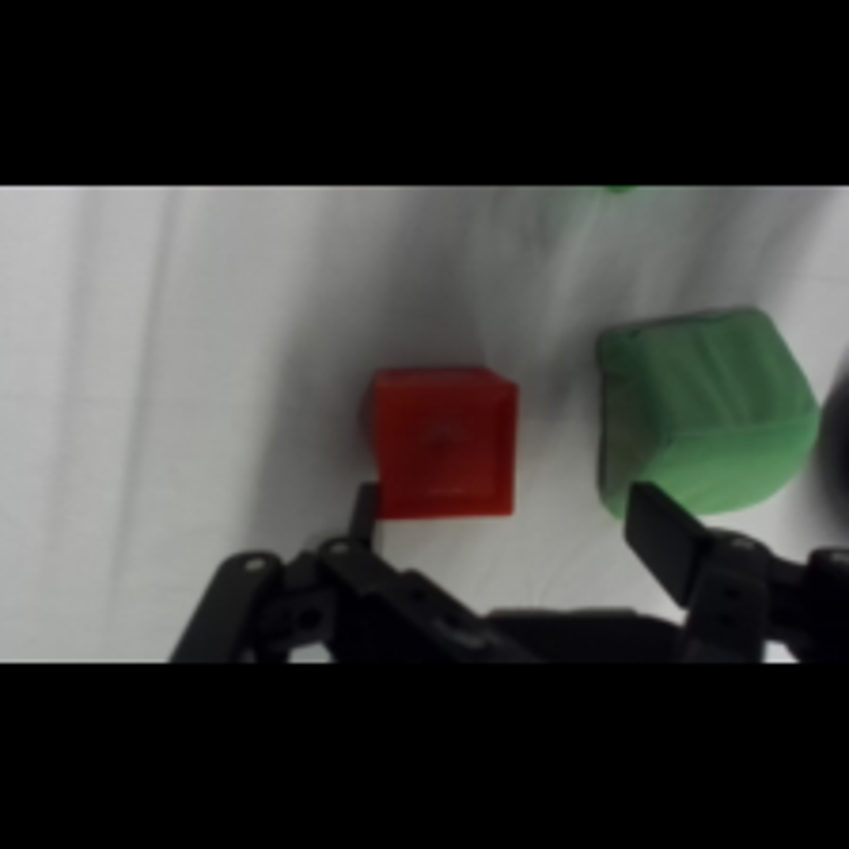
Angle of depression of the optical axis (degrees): 76
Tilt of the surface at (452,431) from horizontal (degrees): 4
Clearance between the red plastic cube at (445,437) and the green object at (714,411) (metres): 0.06
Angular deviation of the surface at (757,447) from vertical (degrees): 86
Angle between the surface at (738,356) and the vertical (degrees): 48
